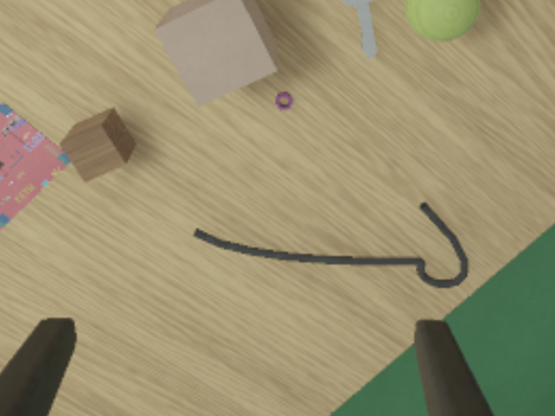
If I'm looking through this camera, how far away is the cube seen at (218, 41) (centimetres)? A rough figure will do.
The depth is 30 centimetres.
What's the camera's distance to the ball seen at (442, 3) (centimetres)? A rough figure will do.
I'd say 29 centimetres.
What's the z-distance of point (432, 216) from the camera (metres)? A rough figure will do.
About 0.40 metres from the camera.
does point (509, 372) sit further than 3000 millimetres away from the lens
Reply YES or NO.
NO.
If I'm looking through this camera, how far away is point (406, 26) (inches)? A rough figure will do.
About 13 inches from the camera.
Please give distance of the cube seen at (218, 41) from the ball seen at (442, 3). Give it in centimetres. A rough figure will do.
They're about 12 centimetres apart.
